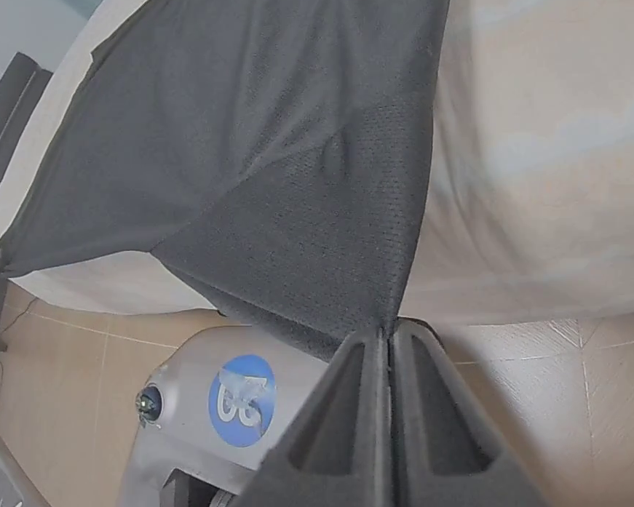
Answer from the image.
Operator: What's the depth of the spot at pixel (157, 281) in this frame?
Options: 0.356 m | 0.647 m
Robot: 0.356 m
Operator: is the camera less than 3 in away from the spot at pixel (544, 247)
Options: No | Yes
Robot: No
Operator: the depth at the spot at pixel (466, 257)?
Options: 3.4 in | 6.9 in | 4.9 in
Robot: 6.9 in
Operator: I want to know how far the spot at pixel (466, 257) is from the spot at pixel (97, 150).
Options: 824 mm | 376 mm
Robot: 376 mm
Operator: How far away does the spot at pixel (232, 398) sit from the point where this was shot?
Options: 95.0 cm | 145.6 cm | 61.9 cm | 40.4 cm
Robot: 40.4 cm
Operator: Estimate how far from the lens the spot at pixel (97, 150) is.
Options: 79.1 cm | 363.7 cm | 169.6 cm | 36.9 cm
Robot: 36.9 cm
